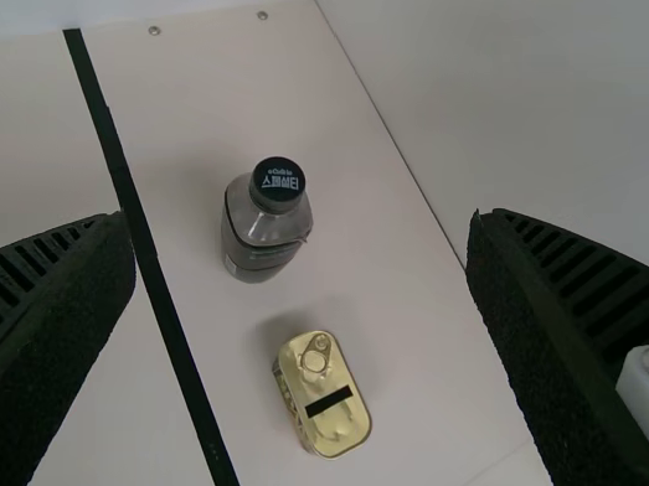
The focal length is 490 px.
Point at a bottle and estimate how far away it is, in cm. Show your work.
Position in the image: (263, 239)
Endpoints: (222, 217), (312, 217)
Size in the image = 312 − 222 = 90 px
Actual size ≈ 7.1 cm
Depth = focal length × actual size ÷ size in the image = 490 × 7.1 ÷ 90 = 38.7 cm
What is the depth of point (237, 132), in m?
0.554
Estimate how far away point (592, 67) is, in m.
0.368
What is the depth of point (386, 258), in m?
0.533
